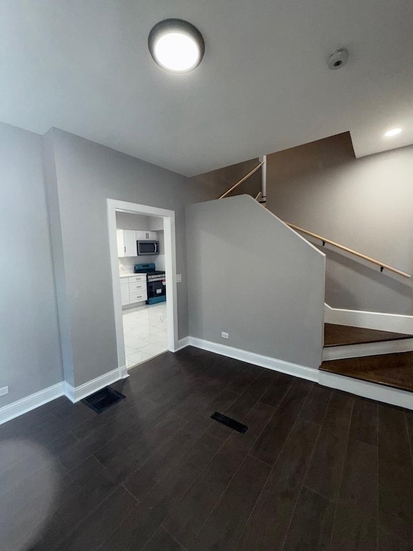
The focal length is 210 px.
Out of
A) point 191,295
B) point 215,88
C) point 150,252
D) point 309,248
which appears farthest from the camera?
point 150,252

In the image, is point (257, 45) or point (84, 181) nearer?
point (257, 45)

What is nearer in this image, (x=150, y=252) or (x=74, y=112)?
(x=74, y=112)

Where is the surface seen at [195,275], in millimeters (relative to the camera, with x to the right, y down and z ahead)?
(-178, 5, 3506)

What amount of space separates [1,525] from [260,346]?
2.63 m

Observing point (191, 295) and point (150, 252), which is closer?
point (191, 295)

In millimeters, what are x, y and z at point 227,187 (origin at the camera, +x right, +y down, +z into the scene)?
(427, -1826, 4452)

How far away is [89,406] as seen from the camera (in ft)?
7.35

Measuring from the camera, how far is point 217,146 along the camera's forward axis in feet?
8.21

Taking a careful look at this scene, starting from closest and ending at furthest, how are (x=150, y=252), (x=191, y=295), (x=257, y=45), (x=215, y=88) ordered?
(x=257, y=45) → (x=215, y=88) → (x=191, y=295) → (x=150, y=252)

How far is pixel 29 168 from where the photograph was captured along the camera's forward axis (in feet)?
7.00

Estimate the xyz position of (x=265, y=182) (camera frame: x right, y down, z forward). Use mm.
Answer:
(1183, -1868, 4330)

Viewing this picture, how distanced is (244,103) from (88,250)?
6.72ft

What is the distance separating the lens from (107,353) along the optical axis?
101 inches

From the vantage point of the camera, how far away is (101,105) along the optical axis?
1.76m

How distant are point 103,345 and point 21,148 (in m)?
2.19

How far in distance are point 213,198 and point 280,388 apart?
3.29 metres

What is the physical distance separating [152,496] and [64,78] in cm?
287

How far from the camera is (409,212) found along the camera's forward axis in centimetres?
281

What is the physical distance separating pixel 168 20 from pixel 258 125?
3.97 ft

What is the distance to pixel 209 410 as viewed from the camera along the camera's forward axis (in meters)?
2.14

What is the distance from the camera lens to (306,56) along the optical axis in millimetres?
1353

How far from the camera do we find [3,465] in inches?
63.9
